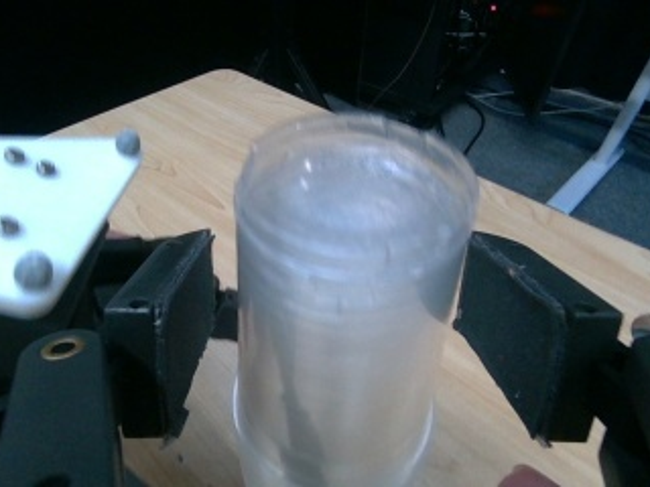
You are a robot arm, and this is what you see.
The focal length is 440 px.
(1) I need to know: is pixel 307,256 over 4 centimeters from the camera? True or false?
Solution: true
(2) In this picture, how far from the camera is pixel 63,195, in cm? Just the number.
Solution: 10.2
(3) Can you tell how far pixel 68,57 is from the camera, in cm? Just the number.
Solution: 91.2
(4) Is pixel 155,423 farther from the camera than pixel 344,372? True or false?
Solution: false
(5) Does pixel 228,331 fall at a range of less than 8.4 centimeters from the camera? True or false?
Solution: false
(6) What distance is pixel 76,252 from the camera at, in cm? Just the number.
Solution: 9.1
